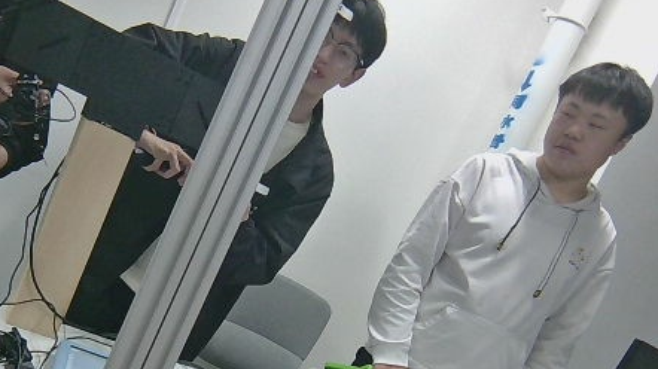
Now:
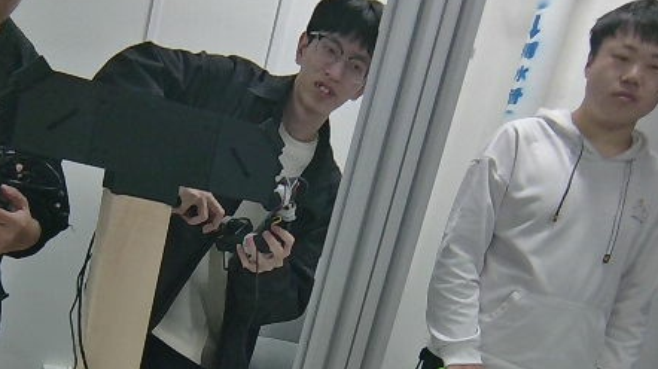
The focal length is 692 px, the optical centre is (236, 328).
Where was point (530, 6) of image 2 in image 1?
[527, 63]
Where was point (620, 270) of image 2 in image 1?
[548, 307]
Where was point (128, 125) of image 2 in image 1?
[109, 61]
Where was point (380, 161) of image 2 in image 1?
[252, 80]
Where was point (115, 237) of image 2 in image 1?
[79, 156]
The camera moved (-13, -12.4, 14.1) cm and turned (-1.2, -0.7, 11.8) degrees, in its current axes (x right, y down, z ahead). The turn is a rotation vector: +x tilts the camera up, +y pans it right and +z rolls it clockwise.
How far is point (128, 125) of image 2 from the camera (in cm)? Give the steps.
Match in image 1: (109, 61)
Lens distortion: small
Corrected for the turn = (109, 61) rotated by (1.2, 0.7, -11.8) degrees = (63, 76)
Disparity in x = 63 - 128 = -65 px
Pixels from centre = 63 - 236 = -173 px
Depth = (focal length · move right - pixels from centre · move ahead) / disparity = (692 · (-13) - (-173) · 14.1) / (-65) = (-8996 - (-2439.3)) / (-65) = -6556.7 / (-65) = 100.9 cm
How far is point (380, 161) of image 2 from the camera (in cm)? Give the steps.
Match in image 1: (252, 80)
Lens distortion: small
Corrected for the turn = (252, 80) rotated by (1.2, 0.7, -11.8) degrees = (208, 65)
Disparity in x = 208 - 380 = -172 px
Pixels from centre = 208 - 236 = -28 px
Depth = (focal length · move right - pixels from centre · move ahead) / disparity = (692 · (-13) - (-28) · 14.1) / (-172) = (-8996 - (-394.8)) / (-172) = -8601.2 / (-172) = 50.0 cm
